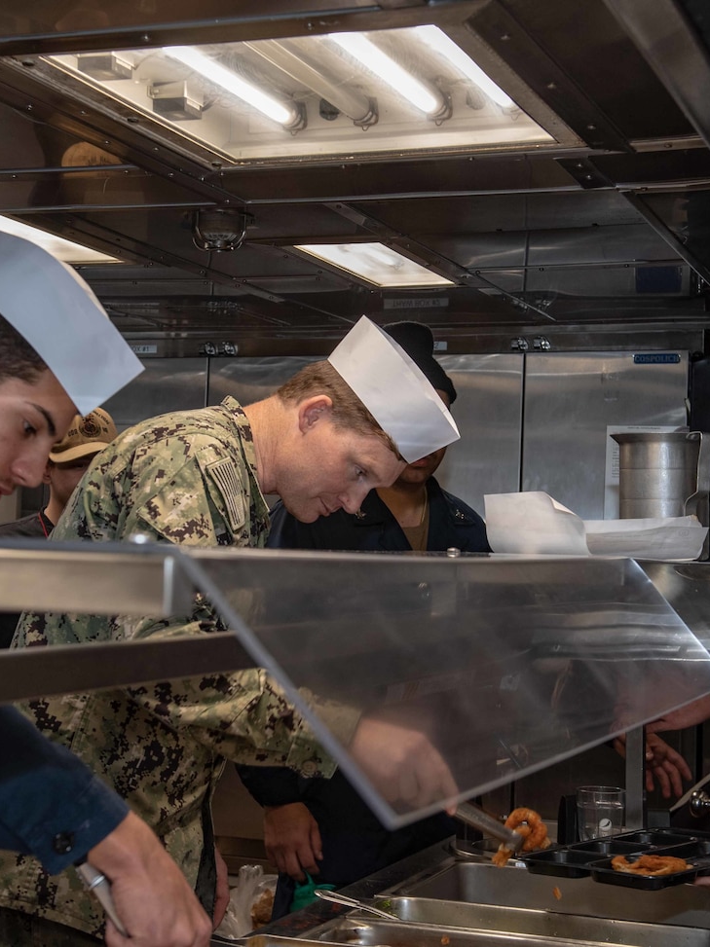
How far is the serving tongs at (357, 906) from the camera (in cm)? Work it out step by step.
Edges: (314, 891), (399, 920)
Actual size ≈ 14.5 cm
Size in the image = √((399 - 314)² + (920 - 891)²) = 90 px
Focal length ≈ 1270 px
Distance = focal length × actual size / size in the image = 1270 × 14.5 / 90 = 204.6 cm
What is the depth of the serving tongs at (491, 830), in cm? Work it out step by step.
Edges: (456, 806), (522, 845)
Actual size ≈ 12.0 cm
Size in the image = √((522 - 456)² + (845 - 806)²) = 77 px
Distance = focal length × actual size / size in the image = 1270 × 12.0 / 77 = 197.9 cm
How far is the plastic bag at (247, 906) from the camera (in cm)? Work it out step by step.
Edges: (259, 865), (239, 939)
Actual size ≈ 19.8 cm
Size in the image = √((259 - 239)² + (939 - 865)²) = 77 px
Distance = focal length × actual size / size in the image = 1270 × 19.8 / 77 = 326.6 cm
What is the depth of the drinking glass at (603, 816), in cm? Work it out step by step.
Edges: (599, 785), (599, 837)
Actual size ≈ 10.7 cm
Size in the image = 837 - 785 = 52 px
Distance = focal length × actual size / size in the image = 1270 × 10.7 / 52 = 261.3 cm
